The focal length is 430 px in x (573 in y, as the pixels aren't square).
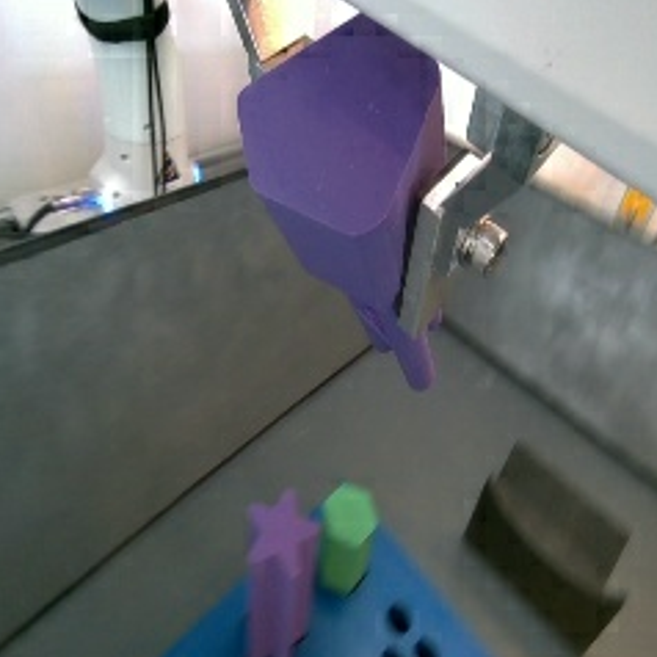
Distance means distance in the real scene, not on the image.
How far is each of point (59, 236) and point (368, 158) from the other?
37.2cm

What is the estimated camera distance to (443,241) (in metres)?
0.117

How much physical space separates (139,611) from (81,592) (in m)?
0.053

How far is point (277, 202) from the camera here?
114 millimetres

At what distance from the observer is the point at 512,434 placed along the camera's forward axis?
0.536 m

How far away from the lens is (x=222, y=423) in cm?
45.4

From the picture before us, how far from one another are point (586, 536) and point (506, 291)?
27.2 cm

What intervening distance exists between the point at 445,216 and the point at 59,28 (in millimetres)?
831

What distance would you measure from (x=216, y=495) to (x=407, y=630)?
20.6 centimetres

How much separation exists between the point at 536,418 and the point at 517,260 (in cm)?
17.3

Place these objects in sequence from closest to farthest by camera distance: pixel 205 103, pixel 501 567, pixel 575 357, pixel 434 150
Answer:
1. pixel 434 150
2. pixel 501 567
3. pixel 575 357
4. pixel 205 103

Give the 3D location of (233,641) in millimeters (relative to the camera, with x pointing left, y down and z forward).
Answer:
(68, 169, 308)

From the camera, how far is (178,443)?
1.392ft

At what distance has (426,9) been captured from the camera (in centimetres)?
7.7

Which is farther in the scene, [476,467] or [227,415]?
[476,467]

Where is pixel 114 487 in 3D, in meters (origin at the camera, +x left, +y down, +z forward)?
(0.193, 0.107, 0.385)

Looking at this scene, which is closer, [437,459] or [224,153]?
[437,459]

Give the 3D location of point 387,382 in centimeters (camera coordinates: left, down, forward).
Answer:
(-7.7, 5.3, 56.6)

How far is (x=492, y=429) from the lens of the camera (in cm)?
53.9

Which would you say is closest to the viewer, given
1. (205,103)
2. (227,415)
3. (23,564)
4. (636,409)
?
(23,564)

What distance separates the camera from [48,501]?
1.157 ft

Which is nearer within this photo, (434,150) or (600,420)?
(434,150)

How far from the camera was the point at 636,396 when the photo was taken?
20.96 inches
